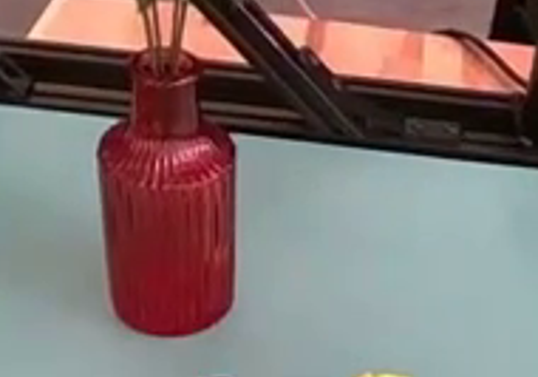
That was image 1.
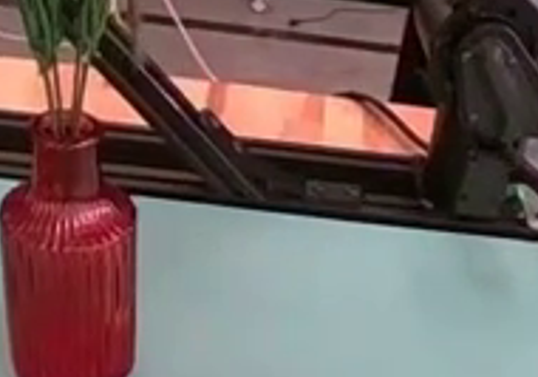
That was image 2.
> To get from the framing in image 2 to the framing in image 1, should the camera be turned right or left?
left
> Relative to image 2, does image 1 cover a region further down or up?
down
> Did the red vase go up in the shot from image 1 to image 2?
no
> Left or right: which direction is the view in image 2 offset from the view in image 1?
right
